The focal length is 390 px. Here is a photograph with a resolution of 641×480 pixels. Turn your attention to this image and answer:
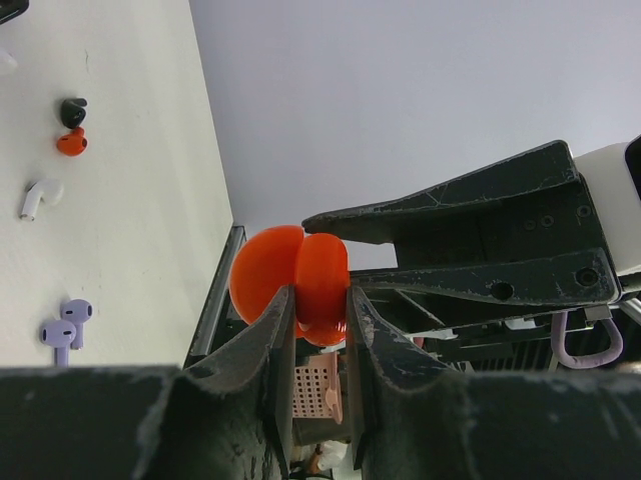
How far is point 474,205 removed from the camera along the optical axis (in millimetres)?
177

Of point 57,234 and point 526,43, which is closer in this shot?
point 57,234

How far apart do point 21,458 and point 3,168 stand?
0.232m

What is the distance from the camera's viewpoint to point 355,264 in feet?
2.799

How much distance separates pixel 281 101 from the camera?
0.722 m

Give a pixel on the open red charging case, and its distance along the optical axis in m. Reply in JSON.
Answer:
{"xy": [265, 271], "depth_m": 0.157}

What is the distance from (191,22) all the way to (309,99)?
0.756ft

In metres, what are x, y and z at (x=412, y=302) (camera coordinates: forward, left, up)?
(0.198, -0.043, -0.032)

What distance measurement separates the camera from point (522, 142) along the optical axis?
2.534 feet

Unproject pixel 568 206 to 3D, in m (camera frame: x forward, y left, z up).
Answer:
(0.173, -0.108, 0.015)

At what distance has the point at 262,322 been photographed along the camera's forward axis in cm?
10.2

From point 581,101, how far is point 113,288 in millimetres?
848

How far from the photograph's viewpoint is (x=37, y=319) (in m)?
0.216

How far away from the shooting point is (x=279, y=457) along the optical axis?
0.064m

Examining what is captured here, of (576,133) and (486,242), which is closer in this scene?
(486,242)

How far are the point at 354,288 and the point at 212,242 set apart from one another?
1.647ft

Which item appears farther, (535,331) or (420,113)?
(420,113)

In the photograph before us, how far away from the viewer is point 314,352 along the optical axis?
1.740 ft
